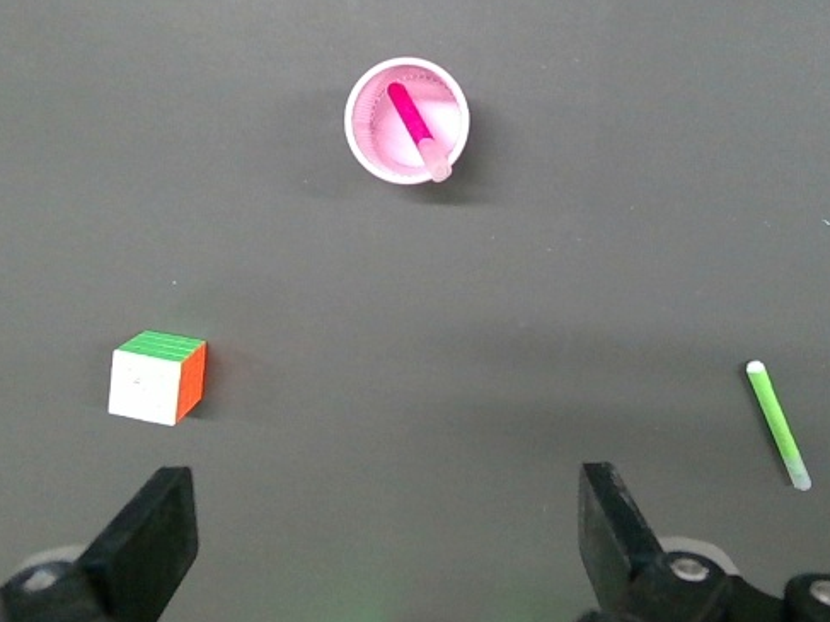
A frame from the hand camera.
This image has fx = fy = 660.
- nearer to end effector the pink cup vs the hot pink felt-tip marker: the hot pink felt-tip marker
